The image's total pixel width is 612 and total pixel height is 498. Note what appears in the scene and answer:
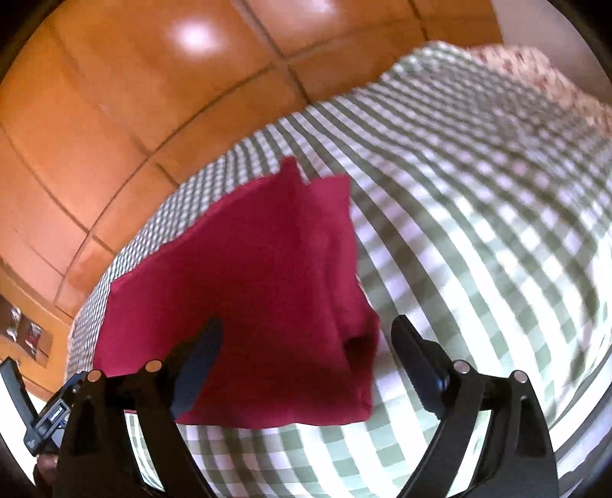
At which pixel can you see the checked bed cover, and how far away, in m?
(477, 229), 0.144 m

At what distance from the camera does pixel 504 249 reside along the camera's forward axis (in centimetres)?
12.6

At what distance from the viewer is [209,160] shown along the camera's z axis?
534 mm

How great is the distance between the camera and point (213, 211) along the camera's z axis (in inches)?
11.59

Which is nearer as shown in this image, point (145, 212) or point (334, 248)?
point (334, 248)

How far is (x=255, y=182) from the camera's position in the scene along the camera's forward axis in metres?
0.280

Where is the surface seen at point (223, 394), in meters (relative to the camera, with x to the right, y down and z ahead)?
(-0.058, 0.098, 0.141)

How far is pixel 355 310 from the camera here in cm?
15.3

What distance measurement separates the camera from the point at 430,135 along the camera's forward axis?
0.246m

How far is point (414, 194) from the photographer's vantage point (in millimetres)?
182

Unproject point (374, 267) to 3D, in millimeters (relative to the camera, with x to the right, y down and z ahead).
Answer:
(52, 7, 170)

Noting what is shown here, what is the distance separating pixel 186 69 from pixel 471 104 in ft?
1.874

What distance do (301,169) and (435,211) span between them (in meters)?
0.205

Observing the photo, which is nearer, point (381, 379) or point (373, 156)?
point (381, 379)

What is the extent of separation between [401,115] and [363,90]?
0.515 ft

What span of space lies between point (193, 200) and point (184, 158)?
169 millimetres

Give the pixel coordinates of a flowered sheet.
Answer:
(536,64)

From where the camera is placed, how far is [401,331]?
0.097m
